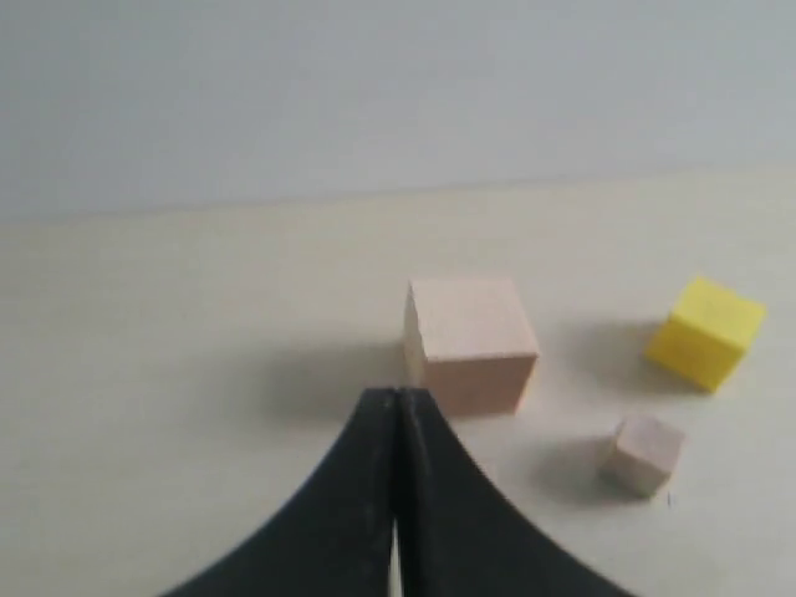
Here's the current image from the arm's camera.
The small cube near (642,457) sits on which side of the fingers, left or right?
right

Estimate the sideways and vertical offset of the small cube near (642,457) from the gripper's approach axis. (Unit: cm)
15.8 cm right; 18.2 cm down

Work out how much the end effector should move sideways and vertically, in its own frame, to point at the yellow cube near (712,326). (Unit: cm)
23.5 cm right; 13.0 cm down

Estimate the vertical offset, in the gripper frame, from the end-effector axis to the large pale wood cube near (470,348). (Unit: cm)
12.2 cm down

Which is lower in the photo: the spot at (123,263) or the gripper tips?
the gripper tips

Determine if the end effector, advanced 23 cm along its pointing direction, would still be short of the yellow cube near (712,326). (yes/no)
yes

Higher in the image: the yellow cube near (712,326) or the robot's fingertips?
the yellow cube near (712,326)

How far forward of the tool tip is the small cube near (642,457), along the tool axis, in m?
0.232 m

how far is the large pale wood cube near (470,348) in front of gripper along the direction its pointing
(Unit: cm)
26.7 cm

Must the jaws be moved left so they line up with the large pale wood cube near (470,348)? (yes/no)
no

